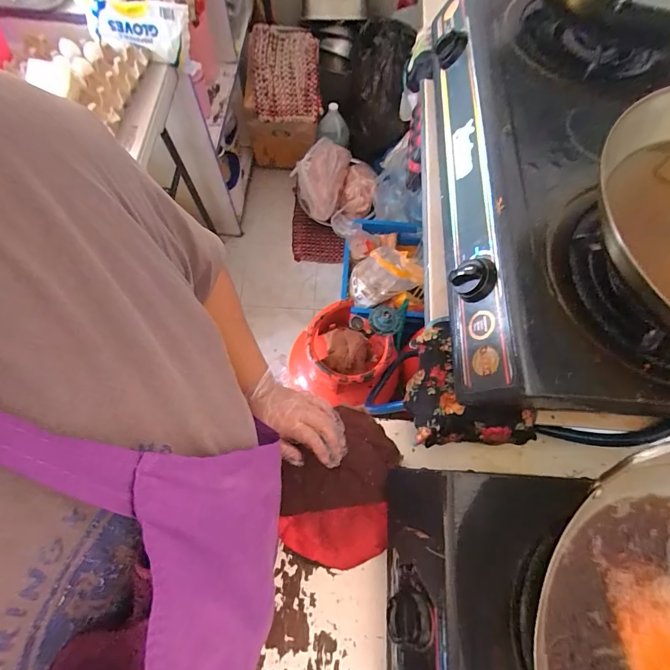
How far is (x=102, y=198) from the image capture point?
7.57 inches

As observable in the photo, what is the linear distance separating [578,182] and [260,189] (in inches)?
60.85

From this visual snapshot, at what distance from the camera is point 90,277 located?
0.572ft

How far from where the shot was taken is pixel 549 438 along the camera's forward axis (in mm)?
502

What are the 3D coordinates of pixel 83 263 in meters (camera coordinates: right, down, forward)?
(-0.123, -0.035, 0.173)

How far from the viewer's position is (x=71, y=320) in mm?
165

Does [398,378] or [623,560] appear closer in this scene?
[623,560]

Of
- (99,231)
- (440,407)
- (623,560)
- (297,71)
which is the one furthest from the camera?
(297,71)

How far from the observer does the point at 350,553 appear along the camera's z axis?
44.8 cm

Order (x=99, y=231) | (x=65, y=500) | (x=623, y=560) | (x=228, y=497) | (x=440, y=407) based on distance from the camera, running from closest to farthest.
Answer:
(x=65, y=500), (x=99, y=231), (x=228, y=497), (x=623, y=560), (x=440, y=407)

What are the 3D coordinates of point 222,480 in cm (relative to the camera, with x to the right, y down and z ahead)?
(-7.0, 9.0, 21.9)

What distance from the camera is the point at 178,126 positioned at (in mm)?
1087

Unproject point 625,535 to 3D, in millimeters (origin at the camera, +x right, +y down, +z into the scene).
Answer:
(256, 177, 310)

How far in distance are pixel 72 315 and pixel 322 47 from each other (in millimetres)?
1918

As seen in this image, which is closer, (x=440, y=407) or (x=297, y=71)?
(x=440, y=407)

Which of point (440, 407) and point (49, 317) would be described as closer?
point (49, 317)

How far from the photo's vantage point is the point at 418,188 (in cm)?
116.1

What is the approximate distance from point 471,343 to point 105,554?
0.373m

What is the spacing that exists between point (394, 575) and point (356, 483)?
0.107 meters

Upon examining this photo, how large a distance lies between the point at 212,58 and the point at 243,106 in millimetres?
188

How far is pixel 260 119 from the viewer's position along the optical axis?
56.14 inches

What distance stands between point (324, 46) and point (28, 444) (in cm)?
197.4

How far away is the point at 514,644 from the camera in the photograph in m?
0.342
